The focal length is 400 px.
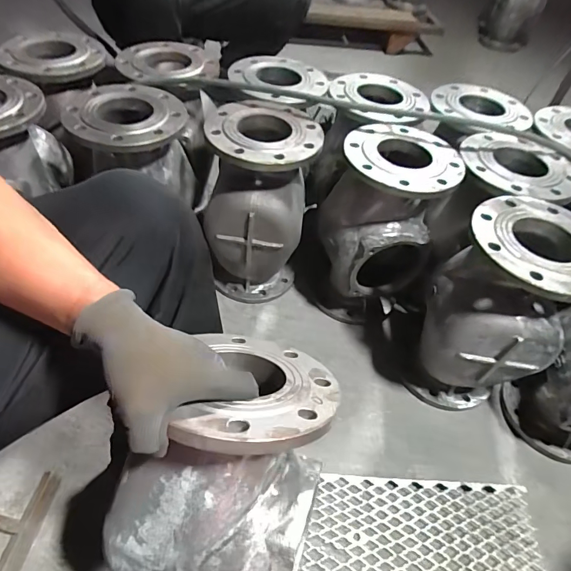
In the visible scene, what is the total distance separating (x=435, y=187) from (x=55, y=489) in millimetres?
804

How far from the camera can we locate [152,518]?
1.212 feet

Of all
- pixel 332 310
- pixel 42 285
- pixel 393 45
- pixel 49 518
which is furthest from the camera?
pixel 393 45

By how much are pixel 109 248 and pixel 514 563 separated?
2.562 ft

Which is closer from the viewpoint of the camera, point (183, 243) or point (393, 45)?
point (183, 243)

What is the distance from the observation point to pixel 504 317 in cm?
64.0

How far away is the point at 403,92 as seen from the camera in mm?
921

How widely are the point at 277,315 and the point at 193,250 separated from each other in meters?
0.533

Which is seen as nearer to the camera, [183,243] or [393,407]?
[183,243]

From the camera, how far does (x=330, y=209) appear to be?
84.0 cm

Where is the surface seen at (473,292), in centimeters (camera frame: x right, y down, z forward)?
(31.1, 1.6, 69.2)

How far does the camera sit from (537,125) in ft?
2.926

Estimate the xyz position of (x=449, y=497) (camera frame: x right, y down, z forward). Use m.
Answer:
(0.287, 0.377, 0.691)

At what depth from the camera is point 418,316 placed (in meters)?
0.984

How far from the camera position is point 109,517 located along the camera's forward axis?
0.385 meters

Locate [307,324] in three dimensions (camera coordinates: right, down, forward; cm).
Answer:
(4.9, 9.6, 93.7)

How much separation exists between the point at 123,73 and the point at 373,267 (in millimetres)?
638

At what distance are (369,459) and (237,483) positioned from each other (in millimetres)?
448

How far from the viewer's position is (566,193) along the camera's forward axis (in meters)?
0.733

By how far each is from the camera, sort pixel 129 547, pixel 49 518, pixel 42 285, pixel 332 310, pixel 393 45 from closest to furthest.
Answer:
pixel 42 285, pixel 129 547, pixel 49 518, pixel 332 310, pixel 393 45

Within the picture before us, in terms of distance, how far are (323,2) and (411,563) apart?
2.291 meters

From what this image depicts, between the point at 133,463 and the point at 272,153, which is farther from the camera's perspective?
the point at 272,153

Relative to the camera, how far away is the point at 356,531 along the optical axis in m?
0.639
